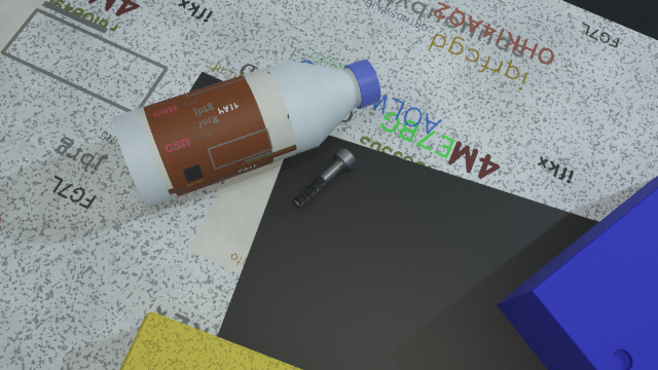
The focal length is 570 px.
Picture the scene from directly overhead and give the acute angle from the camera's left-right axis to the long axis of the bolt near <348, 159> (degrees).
45
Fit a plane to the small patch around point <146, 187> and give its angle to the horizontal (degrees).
60
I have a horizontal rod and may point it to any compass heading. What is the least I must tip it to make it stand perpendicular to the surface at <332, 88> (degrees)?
59
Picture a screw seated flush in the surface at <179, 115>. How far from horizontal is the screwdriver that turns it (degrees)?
81
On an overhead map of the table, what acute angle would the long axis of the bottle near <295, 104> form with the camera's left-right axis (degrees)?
23
